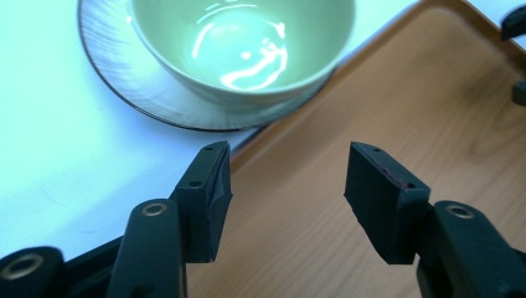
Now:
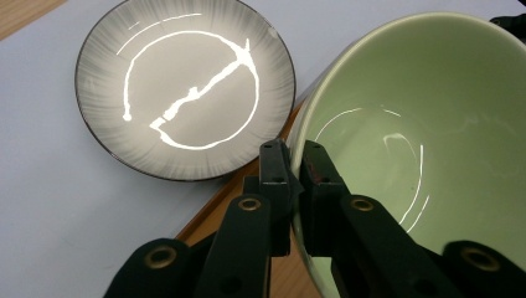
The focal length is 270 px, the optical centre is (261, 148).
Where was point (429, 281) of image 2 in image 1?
on the gripper
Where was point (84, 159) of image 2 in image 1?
[82, 100]
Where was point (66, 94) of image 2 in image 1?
[72, 26]
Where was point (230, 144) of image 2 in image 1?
hidden
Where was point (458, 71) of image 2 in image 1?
out of view
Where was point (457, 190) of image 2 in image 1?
out of view
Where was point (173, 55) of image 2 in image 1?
out of view
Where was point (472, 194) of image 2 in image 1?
out of view
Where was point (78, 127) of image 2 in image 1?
[81, 63]
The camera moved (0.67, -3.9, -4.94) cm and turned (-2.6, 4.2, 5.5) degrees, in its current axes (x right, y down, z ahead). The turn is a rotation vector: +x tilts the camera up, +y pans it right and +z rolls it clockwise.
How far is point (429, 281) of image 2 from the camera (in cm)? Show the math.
In image 1: it moves with the camera, so can't triangulate
Depth by eye ≈ 4.7 cm
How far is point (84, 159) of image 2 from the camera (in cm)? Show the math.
In image 1: (82, 100)
Lens distortion: small
With the camera's turn undone = (82, 100) rotated by (2.6, -4.2, -5.5) degrees = (46, 104)
Parallax in y = 104 - 159 = -55 px
Pixels from centre = 104 - 148 = -44 px
Depth = (focal length * move down - pixels from centre * move ahead) / parallax = (270 * (-3.9) - (-44) * (-4.94)) / (-55) = (-1053 - 217.36) / (-55) = -1270.36 / (-55) = 23.1 cm
